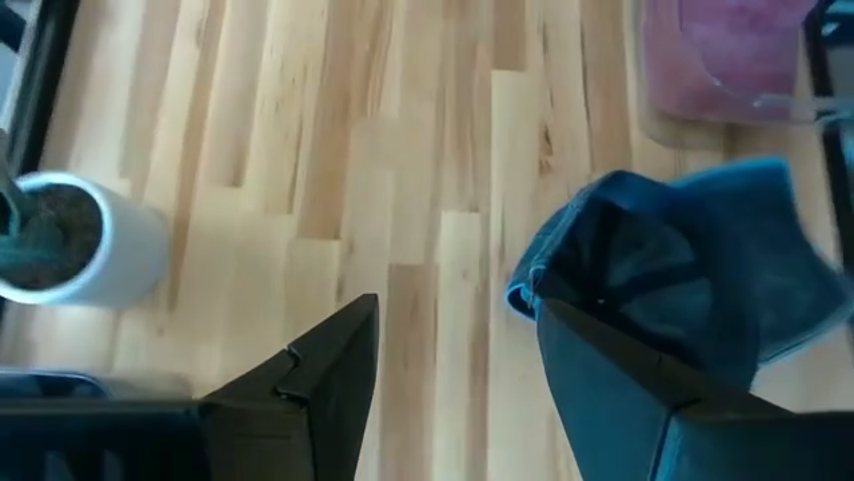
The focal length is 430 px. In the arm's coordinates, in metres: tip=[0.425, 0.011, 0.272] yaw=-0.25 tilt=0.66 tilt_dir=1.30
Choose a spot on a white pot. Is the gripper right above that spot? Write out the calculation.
White pot: pixel (82, 243)
Spot straight below the gripper: (439, 362)
Offset right in the picture ≈ -0.254 m
Offset up in the picture ≈ 0.078 m
Picture right, in the arm's axes = (cos(yaw), sin(yaw)) = (cos(-0.25), sin(-0.25)) = (0.969, -0.247)
Picture up, in the arm's axes = (-sin(yaw), cos(yaw)) = (0.247, 0.969)
Move = offset right × picture right + offset up × picture up = -0.254 × (0.969, -0.247) + 0.078 × (0.247, 0.969) = (-0.227, 0.138) m
New position = tip + move = (0.425, 0.011) + (-0.227, 0.138) = (0.198, 0.149) m
Distance to move = √((-0.227)² + 0.138²) = 0.266 m
Lined up (within 0.02 m)? 0.266 ≥ 0.02, so no
